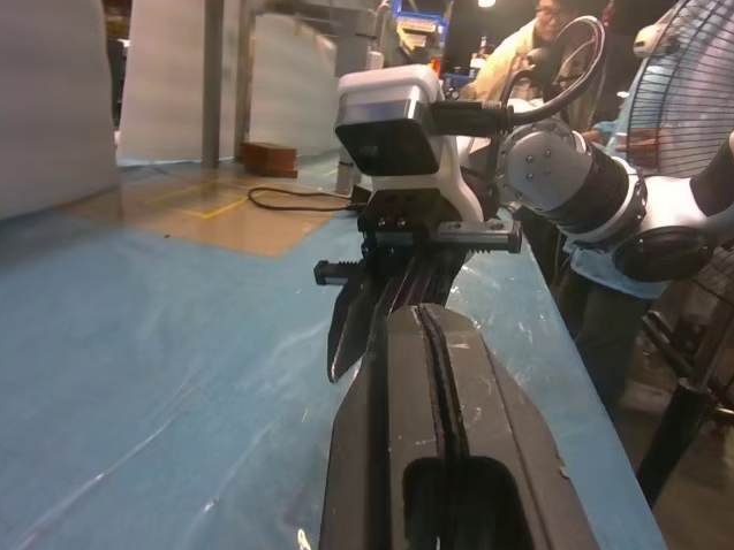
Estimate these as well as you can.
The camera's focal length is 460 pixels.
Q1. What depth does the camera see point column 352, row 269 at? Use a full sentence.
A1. The distance from the camera to point column 352, row 269 comes out to 233 millimetres.

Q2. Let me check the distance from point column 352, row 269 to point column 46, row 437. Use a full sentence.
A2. In the real scene, point column 352, row 269 and point column 46, row 437 are separated by 200 millimetres, point to point.

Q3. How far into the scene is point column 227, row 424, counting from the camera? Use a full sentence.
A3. Along the camera's viewing axis, point column 227, row 424 is 277 millimetres out.

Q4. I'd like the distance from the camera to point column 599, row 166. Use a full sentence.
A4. From the lens, point column 599, row 166 is about 287 millimetres away.

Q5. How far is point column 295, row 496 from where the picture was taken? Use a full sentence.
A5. Looking through the camera, point column 295, row 496 is about 232 millimetres away.

